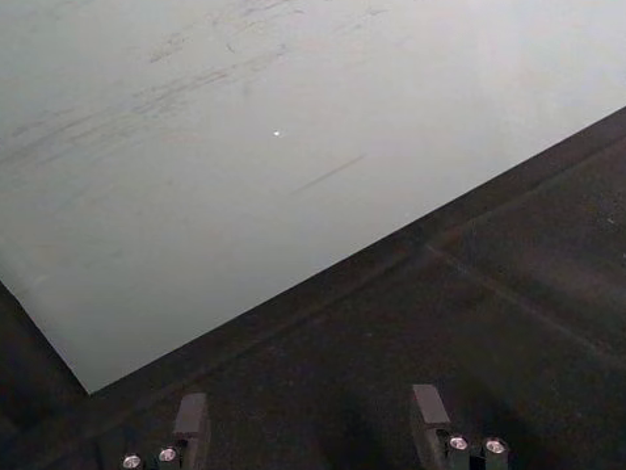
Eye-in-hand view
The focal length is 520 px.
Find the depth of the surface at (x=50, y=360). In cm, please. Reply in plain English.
About 67.2 centimetres from the camera.

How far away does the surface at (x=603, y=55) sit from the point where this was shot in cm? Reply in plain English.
About 88.8 centimetres.

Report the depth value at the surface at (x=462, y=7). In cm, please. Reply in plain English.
It's 75.7 centimetres away.

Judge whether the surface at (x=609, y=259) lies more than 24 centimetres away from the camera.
yes

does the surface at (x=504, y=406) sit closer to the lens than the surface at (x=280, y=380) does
yes

